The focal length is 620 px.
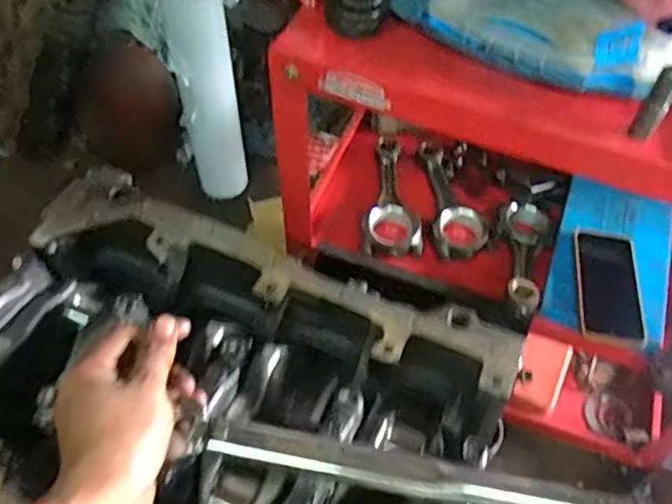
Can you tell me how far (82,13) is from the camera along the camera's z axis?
134.9 cm

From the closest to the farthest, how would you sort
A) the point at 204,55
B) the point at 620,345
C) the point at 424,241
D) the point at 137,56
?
the point at 620,345 → the point at 424,241 → the point at 204,55 → the point at 137,56

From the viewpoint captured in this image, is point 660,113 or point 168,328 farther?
point 660,113

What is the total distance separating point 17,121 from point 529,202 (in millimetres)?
1135

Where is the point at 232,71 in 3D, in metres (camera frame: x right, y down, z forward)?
(-0.194, -0.341, 1.193)

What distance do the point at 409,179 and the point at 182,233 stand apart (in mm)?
528

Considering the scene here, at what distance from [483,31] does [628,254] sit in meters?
0.40

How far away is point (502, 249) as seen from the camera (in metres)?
0.87

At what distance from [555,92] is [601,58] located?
52 millimetres

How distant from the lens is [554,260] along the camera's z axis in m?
0.81

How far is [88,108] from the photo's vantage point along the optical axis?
4.428 ft

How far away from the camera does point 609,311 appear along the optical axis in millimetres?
737

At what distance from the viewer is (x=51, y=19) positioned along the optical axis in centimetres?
130.6

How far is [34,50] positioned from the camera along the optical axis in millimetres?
1323

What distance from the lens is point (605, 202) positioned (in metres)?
0.85

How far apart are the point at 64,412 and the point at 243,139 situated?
103.6 centimetres

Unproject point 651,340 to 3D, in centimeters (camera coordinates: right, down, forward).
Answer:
(38.3, 10.8, 72.2)

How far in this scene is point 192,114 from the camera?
120.3 centimetres

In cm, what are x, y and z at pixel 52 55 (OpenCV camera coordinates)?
(-59.4, -41.4, 136.4)

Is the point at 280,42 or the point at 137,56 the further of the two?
the point at 137,56

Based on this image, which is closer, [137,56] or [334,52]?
[334,52]

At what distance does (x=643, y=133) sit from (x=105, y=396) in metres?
0.48

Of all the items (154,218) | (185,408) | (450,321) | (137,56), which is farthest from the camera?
(137,56)
